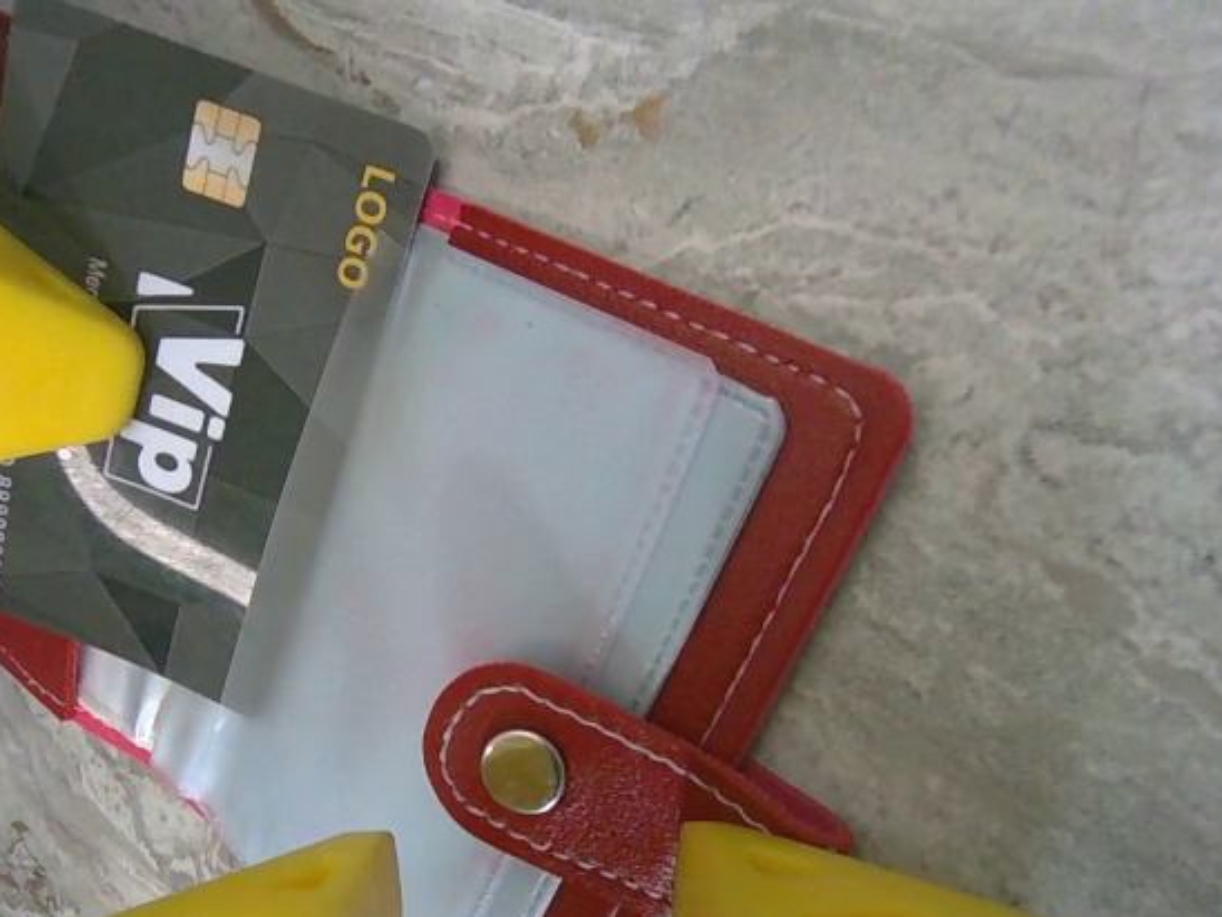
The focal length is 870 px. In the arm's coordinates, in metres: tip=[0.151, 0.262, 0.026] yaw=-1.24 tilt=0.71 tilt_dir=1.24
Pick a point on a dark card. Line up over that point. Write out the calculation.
Dark card: pixel (224, 201)
Going straight down, the gripper lands at: (557, 856)
Gap right in the picture ≈ -0.042 m
Gap up in the picture ≈ 0.079 m
Picture right, in the arm's axes = (cos(yaw), sin(yaw)) = (cos(-1.24), sin(-1.24)) = (0.325, -0.946)
Picture up, in the arm's axes = (-sin(yaw), cos(yaw)) = (0.946, 0.325)
Move = gap right × picture right + gap up × picture up = -0.042 × (0.325, -0.946) + 0.079 × (0.946, 0.325) = (0.061, 0.065) m
Goal = tip + move = (0.151, 0.262) + (0.061, 0.065) = (0.212, 0.327) m
Length of the move = √(0.061² + 0.065²) = 0.089 m
Lined up to begin with (within 0.02 m)? 0.089 ≥ 0.02, so no
